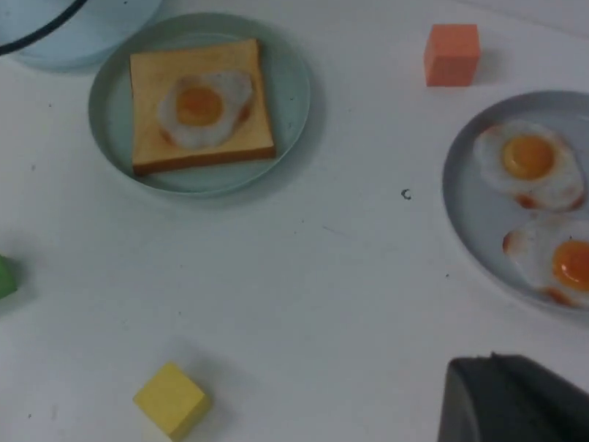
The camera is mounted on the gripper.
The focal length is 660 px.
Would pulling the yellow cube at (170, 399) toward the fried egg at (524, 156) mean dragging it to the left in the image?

no

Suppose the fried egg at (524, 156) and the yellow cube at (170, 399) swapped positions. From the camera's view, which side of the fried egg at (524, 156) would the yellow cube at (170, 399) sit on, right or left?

right

